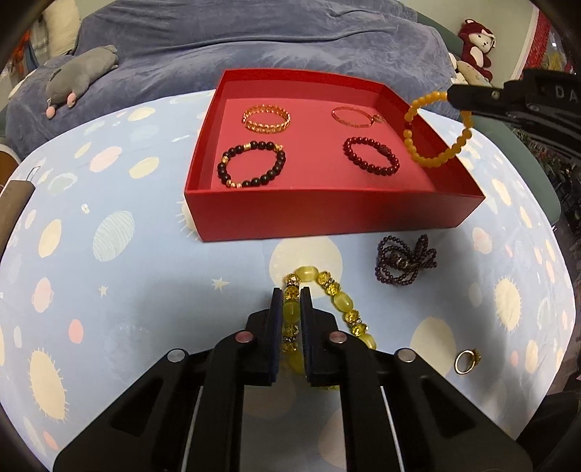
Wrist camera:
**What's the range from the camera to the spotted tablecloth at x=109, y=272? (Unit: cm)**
12.5 centimeters.

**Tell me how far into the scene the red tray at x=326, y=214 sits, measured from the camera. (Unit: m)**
0.138 meters.

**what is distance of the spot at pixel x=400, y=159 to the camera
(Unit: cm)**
23.1 centimeters.

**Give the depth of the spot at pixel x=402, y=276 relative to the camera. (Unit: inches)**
5.9 inches.

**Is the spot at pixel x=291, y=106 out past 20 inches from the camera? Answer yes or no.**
No.

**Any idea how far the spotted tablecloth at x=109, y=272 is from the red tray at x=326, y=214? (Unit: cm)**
16.4 centimeters.

